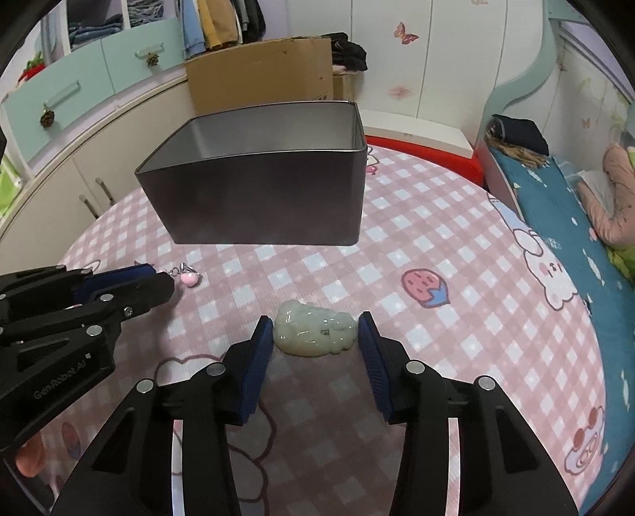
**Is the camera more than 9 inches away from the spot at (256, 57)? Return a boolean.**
true

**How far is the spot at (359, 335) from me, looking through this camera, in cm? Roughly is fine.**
About 12 centimeters.

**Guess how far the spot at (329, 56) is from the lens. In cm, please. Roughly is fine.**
The depth is 69 centimeters.

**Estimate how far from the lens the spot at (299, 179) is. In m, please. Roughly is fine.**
It's 0.12 meters away.

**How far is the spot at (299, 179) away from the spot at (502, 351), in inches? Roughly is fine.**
I get 6 inches.

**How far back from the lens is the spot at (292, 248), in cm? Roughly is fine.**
Its depth is about 16 centimeters.

